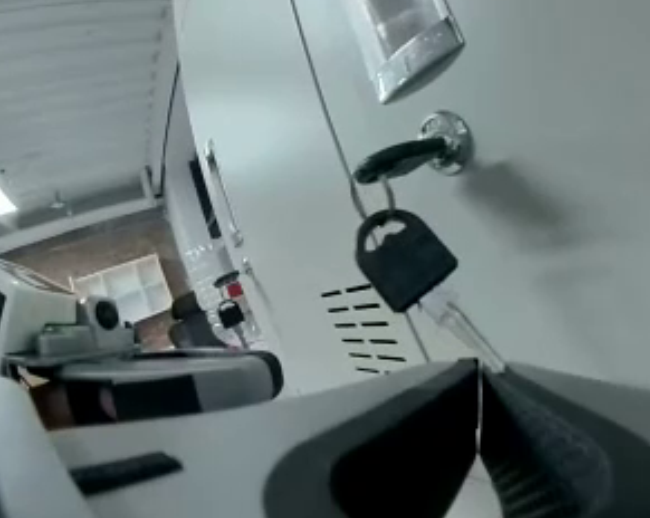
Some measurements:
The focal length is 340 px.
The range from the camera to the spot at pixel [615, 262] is 2.5 in.
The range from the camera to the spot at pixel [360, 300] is 7.8 in.
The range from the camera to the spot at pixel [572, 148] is 2.5 in.
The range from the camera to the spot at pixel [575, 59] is 2.1 in.
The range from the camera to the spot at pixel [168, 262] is 171.9 in.
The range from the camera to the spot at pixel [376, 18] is 4.0 in.
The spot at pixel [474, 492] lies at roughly 7.4 in from the camera.
